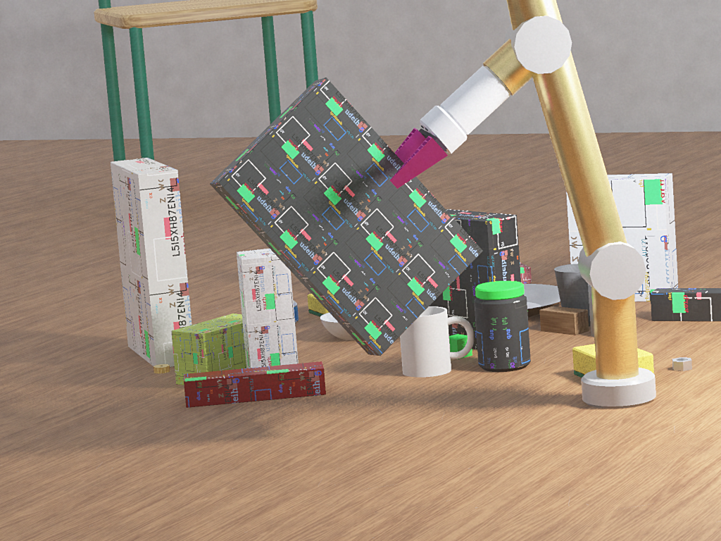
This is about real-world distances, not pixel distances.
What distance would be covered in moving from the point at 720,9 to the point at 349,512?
11.085 ft

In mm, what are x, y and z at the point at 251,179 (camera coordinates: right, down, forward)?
(-139, -116, 2815)

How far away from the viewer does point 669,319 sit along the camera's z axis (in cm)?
343.1

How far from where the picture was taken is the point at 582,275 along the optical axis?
295.1 centimetres

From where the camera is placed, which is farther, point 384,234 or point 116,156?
point 116,156

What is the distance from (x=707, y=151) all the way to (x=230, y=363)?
237.2cm

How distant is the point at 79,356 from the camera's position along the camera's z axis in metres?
3.517

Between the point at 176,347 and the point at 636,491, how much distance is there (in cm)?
93.6

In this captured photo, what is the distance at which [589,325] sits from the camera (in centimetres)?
344.0

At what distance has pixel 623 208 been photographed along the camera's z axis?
140.97 inches

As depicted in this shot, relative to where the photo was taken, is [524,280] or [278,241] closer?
[278,241]

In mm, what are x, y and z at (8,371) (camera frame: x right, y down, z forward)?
(-546, 157, 3443)

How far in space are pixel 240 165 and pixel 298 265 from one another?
148 mm

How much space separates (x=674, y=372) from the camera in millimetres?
3093

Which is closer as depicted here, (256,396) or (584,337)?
(256,396)

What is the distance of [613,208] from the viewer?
113.96 inches

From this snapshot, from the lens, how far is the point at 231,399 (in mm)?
3110

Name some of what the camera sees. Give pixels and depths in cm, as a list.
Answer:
- box (254, 384): 310.9 cm
